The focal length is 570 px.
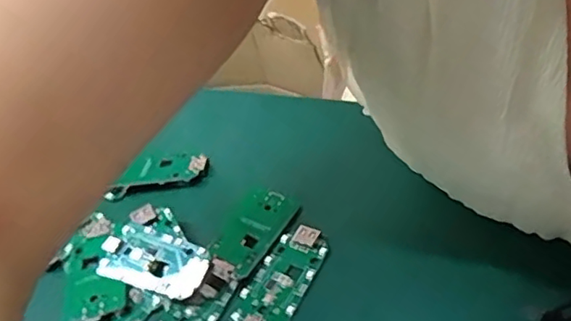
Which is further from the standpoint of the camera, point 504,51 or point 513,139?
point 513,139

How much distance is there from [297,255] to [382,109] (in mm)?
101

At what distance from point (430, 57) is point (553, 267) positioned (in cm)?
14.4

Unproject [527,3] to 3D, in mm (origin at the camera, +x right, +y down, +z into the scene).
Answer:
(79, -51, 175)

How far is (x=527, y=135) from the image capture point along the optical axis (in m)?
0.21

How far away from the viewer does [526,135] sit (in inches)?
8.10

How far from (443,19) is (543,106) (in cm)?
4.8

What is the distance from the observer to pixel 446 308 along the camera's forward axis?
1.001ft

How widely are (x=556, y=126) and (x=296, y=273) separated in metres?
0.16

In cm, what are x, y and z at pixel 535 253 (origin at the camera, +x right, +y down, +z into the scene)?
(13.6, 5.0, 28.8)

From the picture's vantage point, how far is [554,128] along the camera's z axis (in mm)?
194

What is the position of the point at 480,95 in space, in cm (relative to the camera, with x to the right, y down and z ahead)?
(7.5, -2.5, 20.8)

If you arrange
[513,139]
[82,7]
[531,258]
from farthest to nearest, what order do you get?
[531,258] > [513,139] > [82,7]

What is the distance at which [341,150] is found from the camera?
1.239 feet

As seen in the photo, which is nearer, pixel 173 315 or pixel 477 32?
pixel 477 32

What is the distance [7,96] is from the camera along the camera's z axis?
183 millimetres

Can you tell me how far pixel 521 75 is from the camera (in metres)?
0.19

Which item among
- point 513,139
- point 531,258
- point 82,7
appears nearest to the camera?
point 82,7

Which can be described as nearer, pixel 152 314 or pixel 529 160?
pixel 529 160

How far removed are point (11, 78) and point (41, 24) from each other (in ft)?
0.06

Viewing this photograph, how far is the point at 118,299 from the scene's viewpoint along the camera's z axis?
31.8cm

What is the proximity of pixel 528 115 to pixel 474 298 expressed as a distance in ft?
0.44

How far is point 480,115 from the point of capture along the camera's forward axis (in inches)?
8.45
